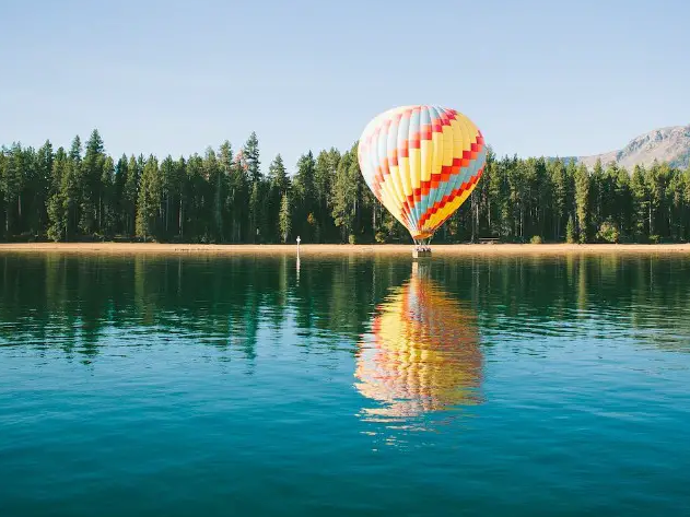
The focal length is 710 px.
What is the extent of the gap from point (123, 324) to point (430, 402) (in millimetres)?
21668

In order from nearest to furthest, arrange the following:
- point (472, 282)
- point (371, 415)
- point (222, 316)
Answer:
point (371, 415), point (222, 316), point (472, 282)

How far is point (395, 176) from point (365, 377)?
175 ft

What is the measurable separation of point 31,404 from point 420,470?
11522mm

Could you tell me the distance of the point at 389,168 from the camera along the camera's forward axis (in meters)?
74.2

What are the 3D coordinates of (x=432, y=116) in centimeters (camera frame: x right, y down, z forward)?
(893, -1446, 7136)

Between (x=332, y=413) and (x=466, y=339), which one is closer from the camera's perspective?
(x=332, y=413)

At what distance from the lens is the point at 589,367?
23222 mm

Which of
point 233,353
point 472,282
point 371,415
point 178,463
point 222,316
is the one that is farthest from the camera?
point 472,282

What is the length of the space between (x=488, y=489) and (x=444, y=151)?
6126cm

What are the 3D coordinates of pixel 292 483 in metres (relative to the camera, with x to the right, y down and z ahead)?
(-0.93, 4.08, 13.12)

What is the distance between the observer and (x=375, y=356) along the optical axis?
26088 millimetres

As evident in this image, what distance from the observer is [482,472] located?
43.7 ft

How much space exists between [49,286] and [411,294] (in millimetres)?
27768

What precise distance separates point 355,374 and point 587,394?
290 inches

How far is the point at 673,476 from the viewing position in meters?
12.8

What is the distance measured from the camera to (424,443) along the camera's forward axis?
15.3 metres

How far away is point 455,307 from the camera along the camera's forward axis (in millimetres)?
41860

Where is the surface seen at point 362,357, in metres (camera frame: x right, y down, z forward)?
(0.67, 3.63, 26.03)

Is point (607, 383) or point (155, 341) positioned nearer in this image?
point (607, 383)

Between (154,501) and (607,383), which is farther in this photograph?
(607,383)

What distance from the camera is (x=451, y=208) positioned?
3106 inches

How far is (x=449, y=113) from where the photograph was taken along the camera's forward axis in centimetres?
7332
